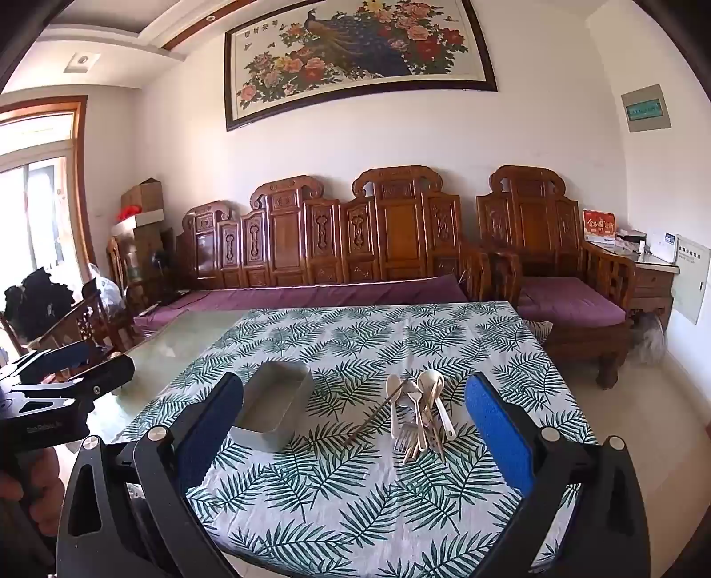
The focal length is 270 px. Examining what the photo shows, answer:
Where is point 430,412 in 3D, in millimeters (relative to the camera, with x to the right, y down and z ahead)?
(136, 198, 443)

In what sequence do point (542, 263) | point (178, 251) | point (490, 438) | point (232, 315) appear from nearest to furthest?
point (490, 438) < point (232, 315) < point (542, 263) < point (178, 251)

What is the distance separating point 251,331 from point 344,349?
1.151 feet

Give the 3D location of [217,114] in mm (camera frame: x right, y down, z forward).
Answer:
(-1023, -1384, 1511)

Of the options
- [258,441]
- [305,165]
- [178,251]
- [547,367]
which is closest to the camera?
[258,441]

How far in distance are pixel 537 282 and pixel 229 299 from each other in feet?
5.763

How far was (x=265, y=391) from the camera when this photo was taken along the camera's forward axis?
562mm

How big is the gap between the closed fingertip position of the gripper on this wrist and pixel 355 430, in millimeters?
368

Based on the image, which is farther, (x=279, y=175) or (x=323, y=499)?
(x=279, y=175)

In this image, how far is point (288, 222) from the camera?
163.7 cm

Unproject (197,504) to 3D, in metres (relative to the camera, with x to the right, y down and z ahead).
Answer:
(-0.246, 0.321, 0.287)

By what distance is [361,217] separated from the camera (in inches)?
60.48

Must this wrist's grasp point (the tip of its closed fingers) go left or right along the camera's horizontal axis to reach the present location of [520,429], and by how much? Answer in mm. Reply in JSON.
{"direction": "right", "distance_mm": 54}

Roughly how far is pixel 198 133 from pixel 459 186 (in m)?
1.942

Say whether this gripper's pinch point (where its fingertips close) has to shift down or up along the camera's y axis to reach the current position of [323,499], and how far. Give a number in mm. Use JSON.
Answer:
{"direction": "down", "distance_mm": 249}

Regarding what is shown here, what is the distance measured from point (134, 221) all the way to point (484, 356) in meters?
2.289

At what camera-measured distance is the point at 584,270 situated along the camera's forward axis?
3.883 feet

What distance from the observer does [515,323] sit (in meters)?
0.699

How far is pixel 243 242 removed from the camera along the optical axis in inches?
68.39

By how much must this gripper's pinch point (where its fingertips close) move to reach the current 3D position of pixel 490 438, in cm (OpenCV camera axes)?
(5.2, 1.7, -4.2)

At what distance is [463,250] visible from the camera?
1.335 m

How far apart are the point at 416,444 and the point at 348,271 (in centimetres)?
127.4

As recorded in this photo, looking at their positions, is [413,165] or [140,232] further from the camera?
[140,232]

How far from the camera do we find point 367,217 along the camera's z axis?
152.7cm

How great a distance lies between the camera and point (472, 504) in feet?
0.888

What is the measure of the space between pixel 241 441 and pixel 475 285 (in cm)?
99.9
